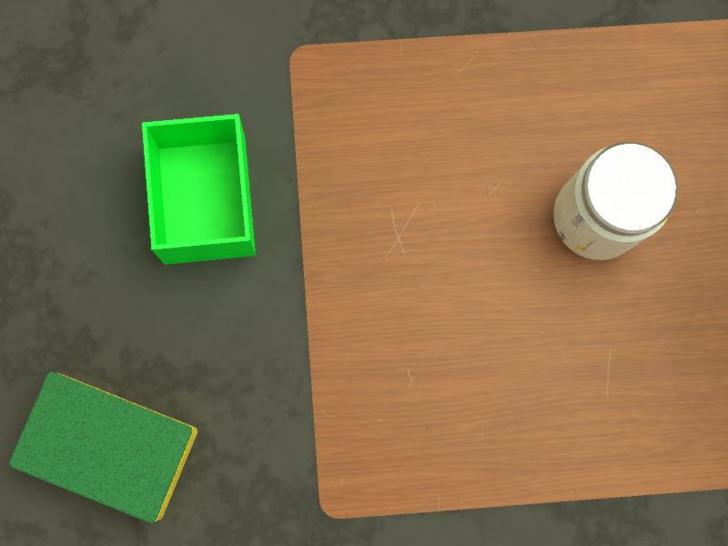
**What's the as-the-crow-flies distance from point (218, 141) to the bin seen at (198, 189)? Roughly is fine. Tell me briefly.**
0.04 meters or so.

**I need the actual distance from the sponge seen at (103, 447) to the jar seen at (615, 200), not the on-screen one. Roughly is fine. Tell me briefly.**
Around 0.39 meters, point to point.

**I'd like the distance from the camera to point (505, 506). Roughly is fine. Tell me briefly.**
It's 0.87 meters away.

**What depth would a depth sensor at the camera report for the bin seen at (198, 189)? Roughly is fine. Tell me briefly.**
I'd say 0.89 meters.

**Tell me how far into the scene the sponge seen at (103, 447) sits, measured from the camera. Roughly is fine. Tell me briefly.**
Around 0.83 meters.

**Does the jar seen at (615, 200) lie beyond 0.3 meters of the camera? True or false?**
true

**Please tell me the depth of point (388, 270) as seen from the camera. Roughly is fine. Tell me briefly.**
It's 0.89 meters away.

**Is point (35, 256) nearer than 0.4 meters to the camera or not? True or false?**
false

